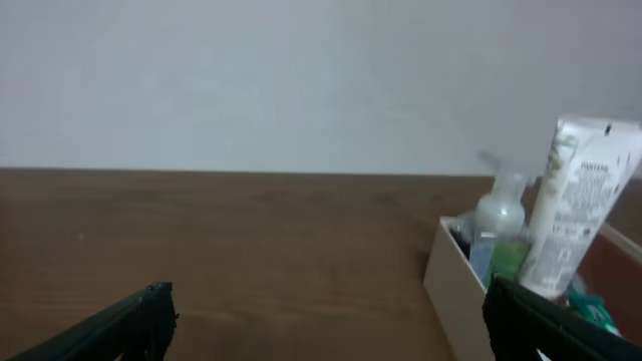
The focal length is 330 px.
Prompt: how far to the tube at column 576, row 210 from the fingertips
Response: 312 mm.

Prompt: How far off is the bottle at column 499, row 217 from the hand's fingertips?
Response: 263 mm.

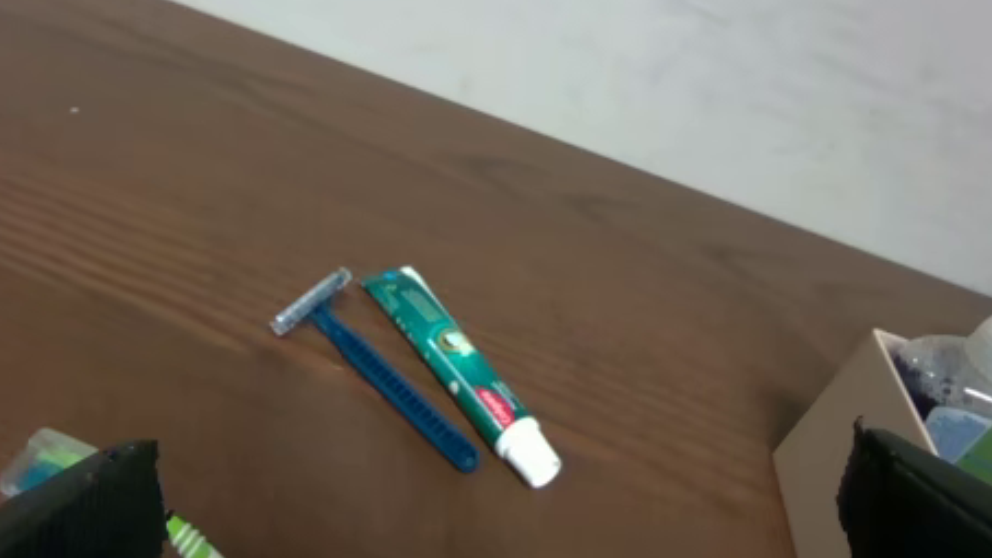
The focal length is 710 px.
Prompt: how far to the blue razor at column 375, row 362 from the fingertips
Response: 241 mm.

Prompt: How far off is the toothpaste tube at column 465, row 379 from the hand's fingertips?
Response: 233 mm.

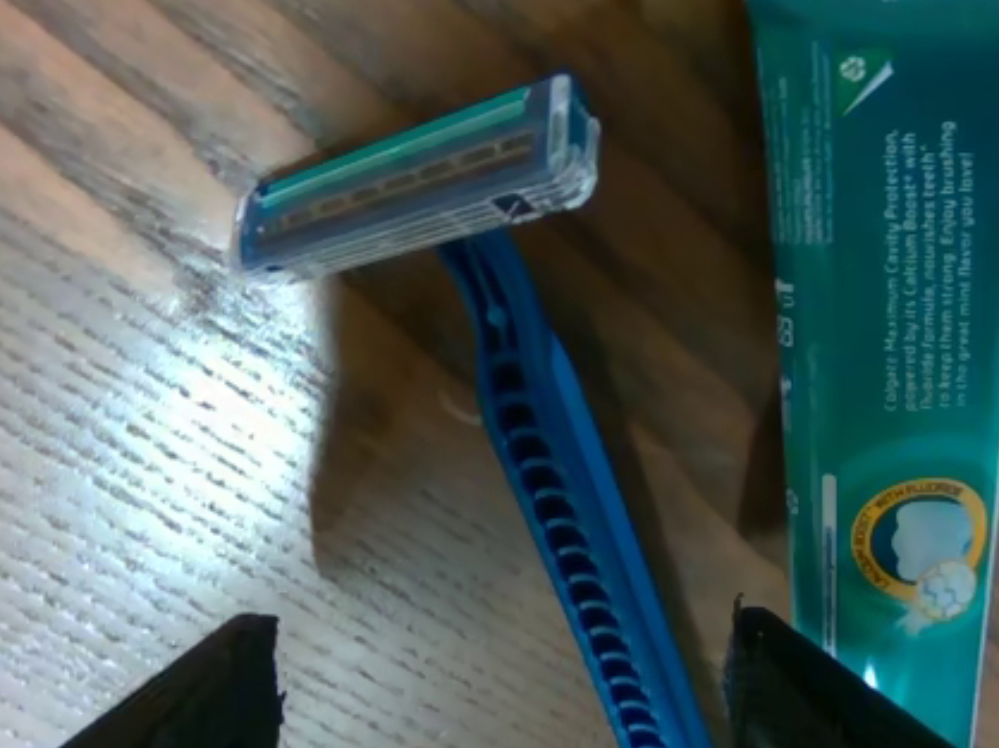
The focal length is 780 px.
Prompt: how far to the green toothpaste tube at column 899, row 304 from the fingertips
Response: 62 mm.

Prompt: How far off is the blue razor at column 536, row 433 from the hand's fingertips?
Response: 28 mm.

